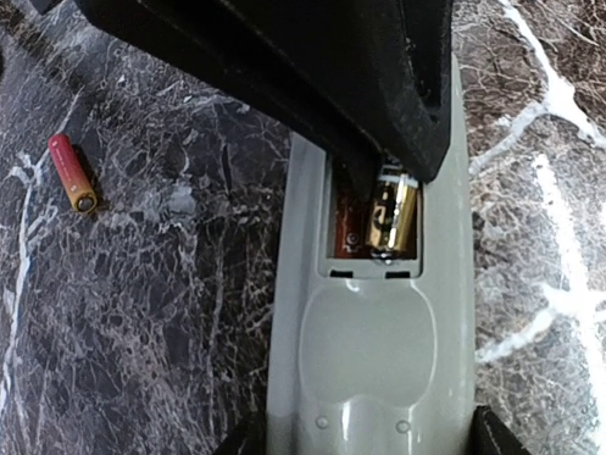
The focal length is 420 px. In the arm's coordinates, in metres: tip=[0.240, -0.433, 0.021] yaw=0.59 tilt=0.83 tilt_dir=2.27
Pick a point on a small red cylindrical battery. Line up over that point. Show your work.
Small red cylindrical battery: pixel (83, 200)
Spot straight below the gripper: (369, 431)
Gap right in the image ≈ -0.105 m
Gap up in the image ≈ 0.069 m
Image right, in the arm's axes = (cos(yaw), sin(yaw)) = (cos(0.59), sin(0.59)) = (0.831, 0.556)
Image up, in the arm's axes = (-sin(yaw), cos(yaw)) = (-0.556, 0.831)
Move = gap right × image right + gap up × image up = -0.105 × (0.831, 0.556) + 0.069 × (-0.556, 0.831) = (-0.126, -0.001) m
New position = tip + move = (0.240, -0.433) + (-0.126, -0.001) = (0.114, -0.434) m
Distance to move = √((-0.126)² + (-0.001)²) = 0.126 m
Lined up before moving (within 0.02 m)? 0.126 ≥ 0.02, so no
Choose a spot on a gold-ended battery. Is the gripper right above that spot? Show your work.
Gold-ended battery: pixel (392, 216)
Spot straight below the gripper: (369, 431)
Gap right in the image ≈ 0.008 m
Gap up in the image ≈ 0.049 m
Image right, in the arm's axes = (cos(yaw), sin(yaw)) = (cos(0.59), sin(0.59)) = (0.831, 0.556)
Image up, in the arm's axes = (-sin(yaw), cos(yaw)) = (-0.556, 0.831)
Move = gap right × image right + gap up × image up = 0.008 × (0.831, 0.556) + 0.049 × (-0.556, 0.831) = (-0.021, 0.045) m
New position = tip + move = (0.240, -0.433) + (-0.021, 0.045) = (0.219, -0.388) m
Distance to move = √((-0.021)² + 0.045²) = 0.050 m
Lined up (within 0.02 m)? 0.050 ≥ 0.02, so no
